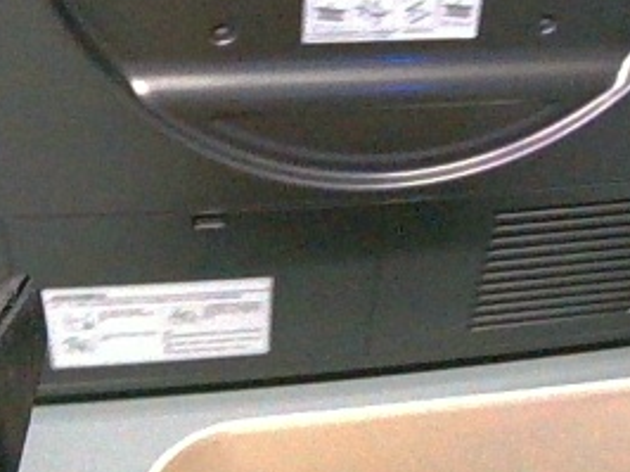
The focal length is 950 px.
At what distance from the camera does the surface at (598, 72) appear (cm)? approx. 65.1 centimeters
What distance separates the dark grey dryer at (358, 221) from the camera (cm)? approx. 69.0 centimeters
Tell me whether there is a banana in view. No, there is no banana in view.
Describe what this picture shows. A blurry close-up shows the lower part of a dark grey appliance with a curved, shiny-edged panel, white labels and a slatted vent, with a beige object with a rounded corner in front of it.
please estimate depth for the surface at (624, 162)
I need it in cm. approx. 69.6 centimeters
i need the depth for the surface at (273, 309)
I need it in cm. approx. 72.1 centimeters
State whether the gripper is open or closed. It can't be determined, as only a dark piece at the left edge is visible.
